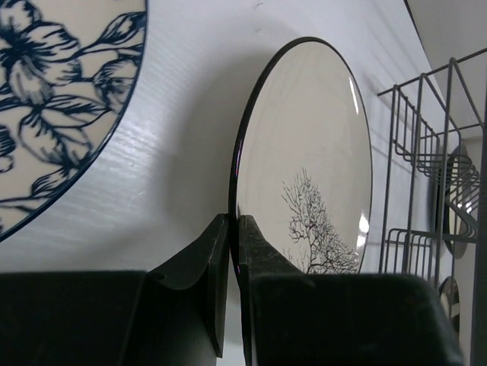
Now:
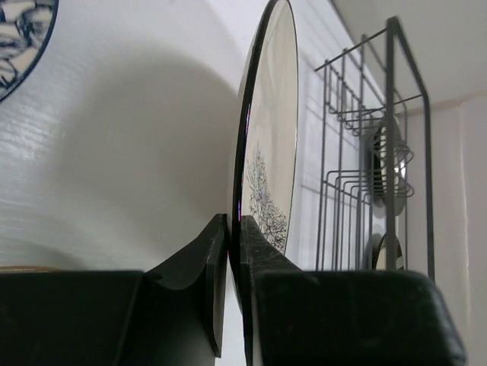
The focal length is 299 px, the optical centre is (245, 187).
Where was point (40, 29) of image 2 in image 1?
[121, 87]
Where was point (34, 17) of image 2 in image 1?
[115, 71]
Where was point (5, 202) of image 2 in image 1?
hidden
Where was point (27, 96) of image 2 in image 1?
[95, 161]
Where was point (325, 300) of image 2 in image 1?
on the gripper
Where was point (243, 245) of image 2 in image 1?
on the gripper
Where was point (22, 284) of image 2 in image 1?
on the gripper
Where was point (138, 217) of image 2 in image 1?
hidden
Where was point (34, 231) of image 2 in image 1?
hidden
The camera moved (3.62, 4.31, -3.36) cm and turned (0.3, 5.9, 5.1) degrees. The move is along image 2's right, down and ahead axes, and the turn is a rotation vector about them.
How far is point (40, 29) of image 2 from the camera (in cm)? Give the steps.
Same point in image 1: (121, 87)
Lens distortion: small
With the camera's turn undone = (121, 87) rotated by (-0.3, -5.9, -5.1) degrees = (74, 97)
Parallax in y = 97 - 29 = 68 px
Pixels from centre = 97 - 187 = -90 px
Depth = (focal length * move down - pixels from centre * move ahead) / parallax = (299 * 4.31 - (-90) * (-3.36)) / 68 = (1288.69 - 302.4) / 68 = 986.29 / 68 = 14.5 cm
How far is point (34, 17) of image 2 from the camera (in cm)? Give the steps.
Same point in image 1: (115, 71)
Lens distortion: small
With the camera's turn undone = (115, 71) rotated by (-0.3, -5.9, -5.1) degrees = (66, 81)
Parallax in y = 81 - 17 = 64 px
Pixels from centre = 81 - 187 = -106 px
Depth = (focal length * move down - pixels from centre * move ahead) / parallax = (299 * 4.31 - (-106) * (-3.36)) / 64 = (1288.69 - 356.16) / 64 = 932.53 / 64 = 14.6 cm
